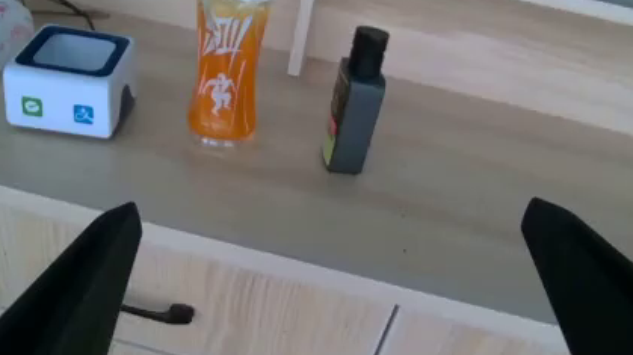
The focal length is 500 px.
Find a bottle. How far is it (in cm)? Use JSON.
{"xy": [358, 86], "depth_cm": 44.6}
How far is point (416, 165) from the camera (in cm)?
54.6
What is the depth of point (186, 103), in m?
0.568
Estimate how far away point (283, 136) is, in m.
0.545
